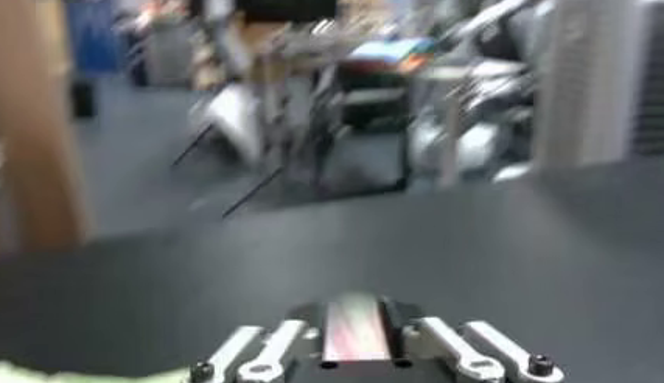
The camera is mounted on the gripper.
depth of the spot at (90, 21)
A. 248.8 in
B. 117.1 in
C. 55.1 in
A.
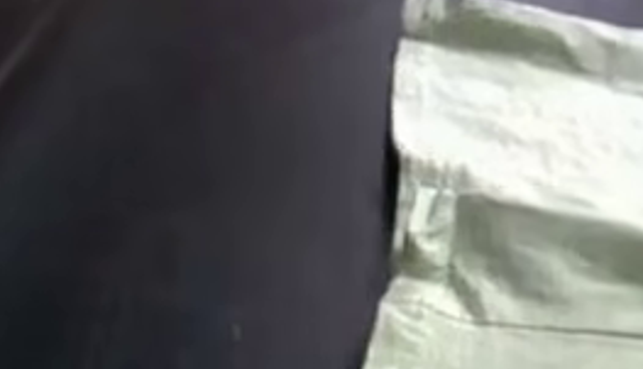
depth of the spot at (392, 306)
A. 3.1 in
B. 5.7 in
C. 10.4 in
C.
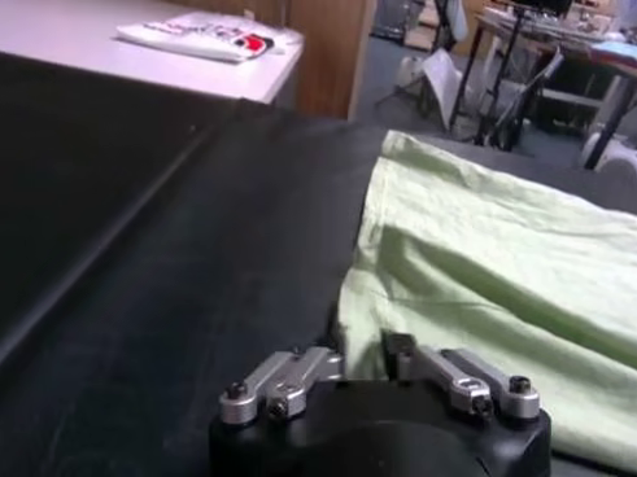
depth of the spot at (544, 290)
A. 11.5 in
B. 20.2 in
A.
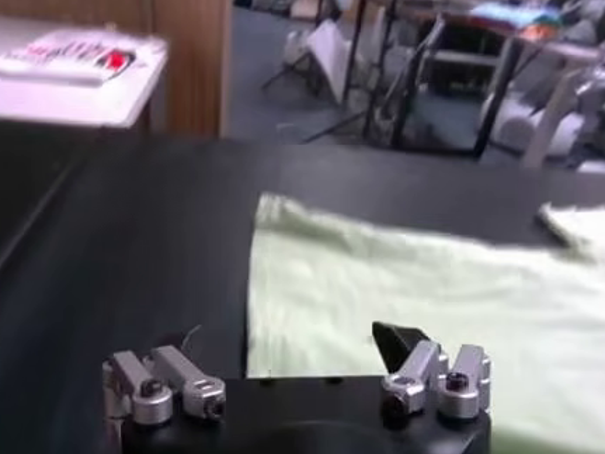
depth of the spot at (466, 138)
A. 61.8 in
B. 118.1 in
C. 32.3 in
B.
